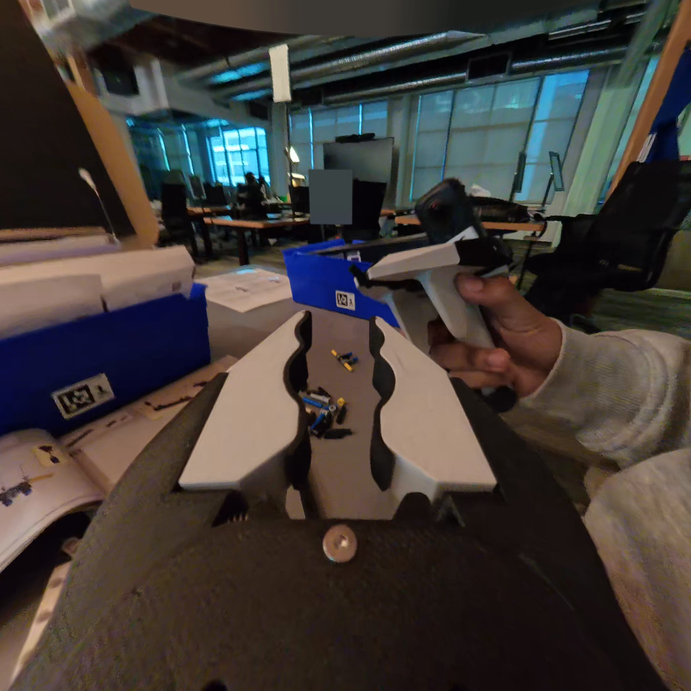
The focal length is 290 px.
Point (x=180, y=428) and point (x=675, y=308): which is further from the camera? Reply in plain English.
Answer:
Probably point (x=675, y=308).
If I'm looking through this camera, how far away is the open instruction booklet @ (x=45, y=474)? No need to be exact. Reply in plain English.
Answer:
19 centimeters.
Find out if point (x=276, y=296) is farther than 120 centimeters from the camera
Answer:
nope
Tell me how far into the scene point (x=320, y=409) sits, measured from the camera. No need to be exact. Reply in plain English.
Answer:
Maybe 30 centimeters.
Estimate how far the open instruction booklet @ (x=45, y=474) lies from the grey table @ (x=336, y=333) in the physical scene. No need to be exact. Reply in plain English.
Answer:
It's about 35 centimeters.
